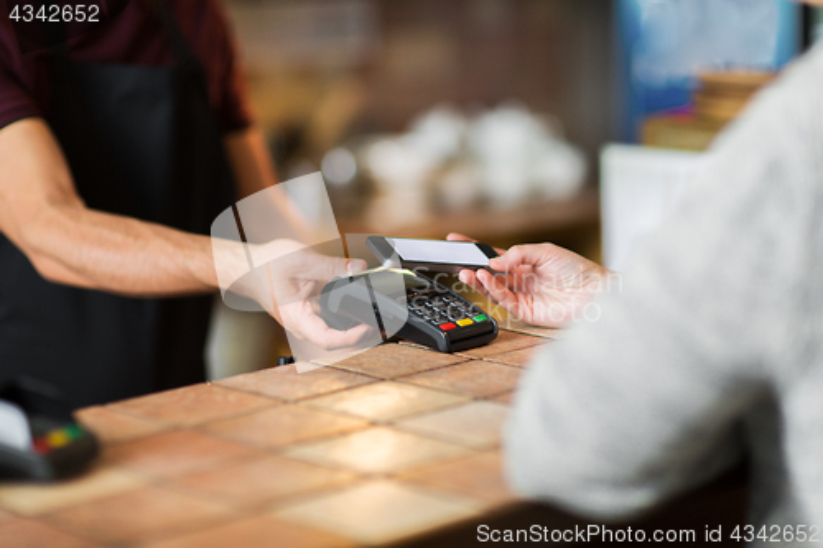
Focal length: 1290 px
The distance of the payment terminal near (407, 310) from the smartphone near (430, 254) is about 2.4 inches.
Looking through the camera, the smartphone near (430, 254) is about 46.6 inches away.
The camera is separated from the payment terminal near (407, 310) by 45.7 inches.
